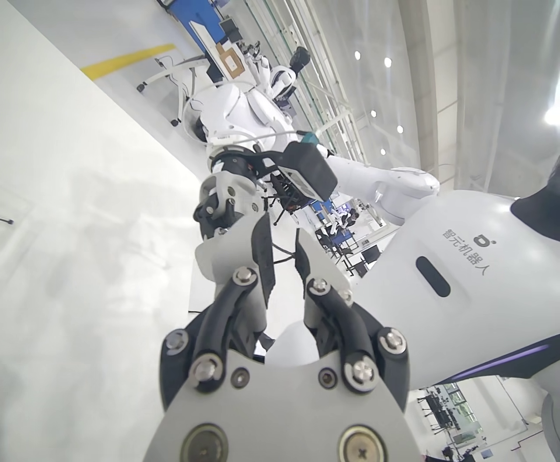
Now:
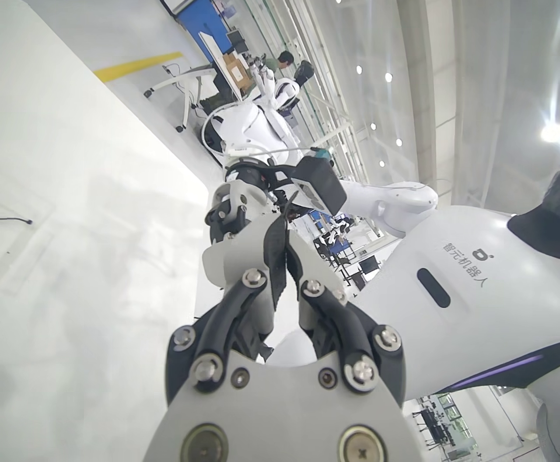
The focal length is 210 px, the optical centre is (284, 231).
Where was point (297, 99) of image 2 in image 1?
[294, 88]
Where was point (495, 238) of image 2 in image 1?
[497, 223]
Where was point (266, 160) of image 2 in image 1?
[251, 147]
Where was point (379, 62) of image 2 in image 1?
[377, 46]
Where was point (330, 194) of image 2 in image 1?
[320, 180]
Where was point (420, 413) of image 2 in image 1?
[425, 398]
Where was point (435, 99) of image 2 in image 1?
[436, 83]
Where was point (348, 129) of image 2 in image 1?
[347, 117]
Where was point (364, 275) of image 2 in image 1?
[367, 265]
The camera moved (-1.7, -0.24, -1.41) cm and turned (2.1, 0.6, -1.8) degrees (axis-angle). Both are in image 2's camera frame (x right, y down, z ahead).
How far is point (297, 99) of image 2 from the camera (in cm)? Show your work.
Same point in image 1: (294, 88)
Lens distortion: small
With the camera's turn undone = (294, 88) rotated by (-2.1, -0.6, 1.8) degrees = (296, 99)
Disparity in x = 296 - 297 = -1 px, too small to triangulate
Estimated depth: about 243.8 cm
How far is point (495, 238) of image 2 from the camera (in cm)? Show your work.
Same point in image 1: (497, 223)
Lens distortion: too large to triangulate
Estimated depth: about 29.7 cm
